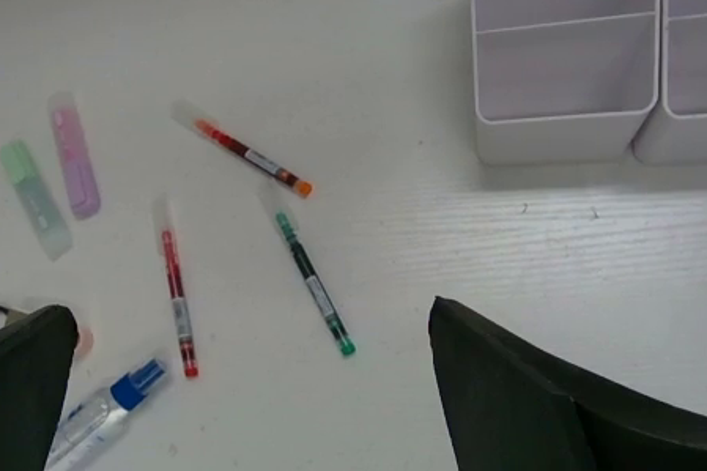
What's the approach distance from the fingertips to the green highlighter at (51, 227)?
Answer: 25.8 centimetres
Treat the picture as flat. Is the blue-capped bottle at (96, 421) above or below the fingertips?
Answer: below
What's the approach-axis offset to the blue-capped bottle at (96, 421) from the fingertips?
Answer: 9.9 centimetres
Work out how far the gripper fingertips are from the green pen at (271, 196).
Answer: 32.1 centimetres
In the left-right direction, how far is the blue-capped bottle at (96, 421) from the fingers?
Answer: left: 11.7 centimetres
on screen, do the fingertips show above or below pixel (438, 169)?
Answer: below
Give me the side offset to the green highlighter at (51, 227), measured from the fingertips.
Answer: left: 17.8 centimetres
